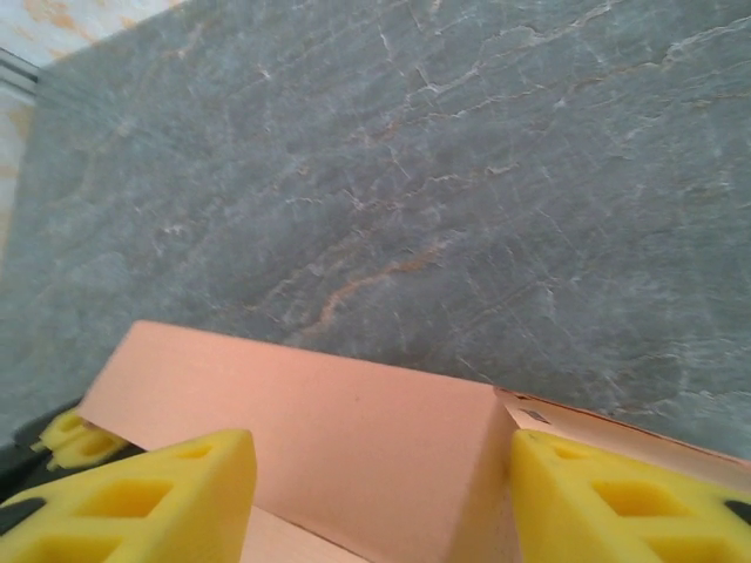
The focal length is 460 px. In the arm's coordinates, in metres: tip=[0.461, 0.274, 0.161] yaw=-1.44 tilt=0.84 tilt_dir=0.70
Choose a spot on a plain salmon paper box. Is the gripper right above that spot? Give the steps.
Plain salmon paper box: at (384, 458)
Where the gripper would land: (391, 448)
Gap right in the picture ≈ -0.002 m
Gap up in the picture ≈ -0.002 m
Picture right, in the arm's axes = (cos(yaw), sin(yaw)) = (cos(-1.44), sin(-1.44)) = (0.130, -0.991)
Picture up, in the arm's axes = (-sin(yaw), cos(yaw)) = (0.991, 0.130)
Move = gap right × picture right + gap up × picture up = -0.002 × (0.130, -0.991) + (-0.002) × (0.991, 0.130) = (-0.002, 0.002) m
New position = tip + move = (0.461, 0.274) + (-0.002, 0.002) = (0.459, 0.276) m
Distance to move = √((-0.002)² + 0.002²) = 0.003 m
Lined up (within 0.02 m)? 0.003 < 0.02, so yes
